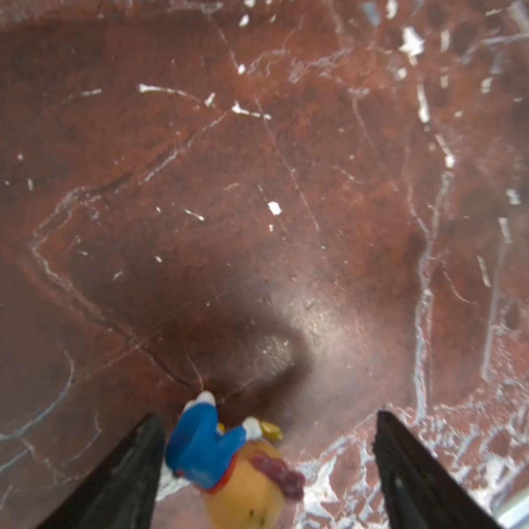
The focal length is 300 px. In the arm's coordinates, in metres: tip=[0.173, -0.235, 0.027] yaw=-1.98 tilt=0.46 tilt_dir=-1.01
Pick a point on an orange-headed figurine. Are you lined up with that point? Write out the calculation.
Orange-headed figurine: pixel (244, 479)
Going straight down, the gripper lands at: (263, 426)
Gap right in the picture: about -0.007 m
Gap up in the picture: about -0.012 m
Picture right, in the arm's axes = (cos(yaw), sin(yaw)) = (cos(-1.98), sin(-1.98)) = (-0.398, -0.917)
Picture up, in the arm's axes = (-sin(yaw), cos(yaw)) = (0.917, -0.398)
Move = gap right * picture right + gap up * picture up = -0.007 * (-0.398, -0.917) + (-0.012) * (0.917, -0.398) = (-0.008, 0.011) m
Target = tip + move = (0.173, -0.235) + (-0.008, 0.011) = (0.165, -0.224) m
Distance to move = sqrt((-0.008)^2 + 0.011^2) = 0.014 m
Lined up (within 0.02 m)? 0.014 < 0.02, so yes
